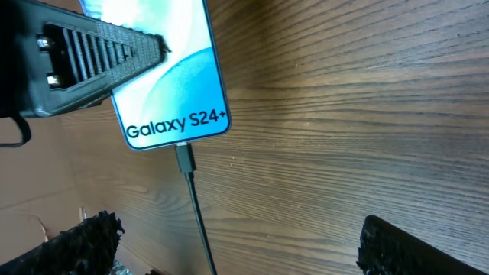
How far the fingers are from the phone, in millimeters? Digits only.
98

